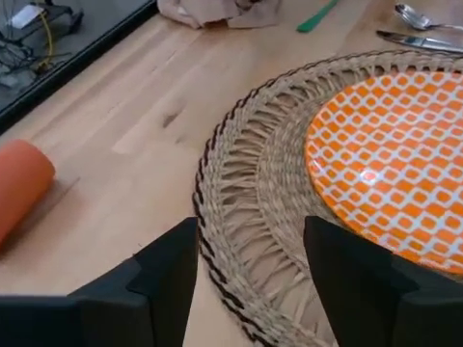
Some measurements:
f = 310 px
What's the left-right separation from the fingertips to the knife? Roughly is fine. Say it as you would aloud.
right twenty-four centimetres
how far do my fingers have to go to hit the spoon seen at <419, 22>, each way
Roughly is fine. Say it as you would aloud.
right twenty-five centimetres / up eleven centimetres / forward thirty-six centimetres
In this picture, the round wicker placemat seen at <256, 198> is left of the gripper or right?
right
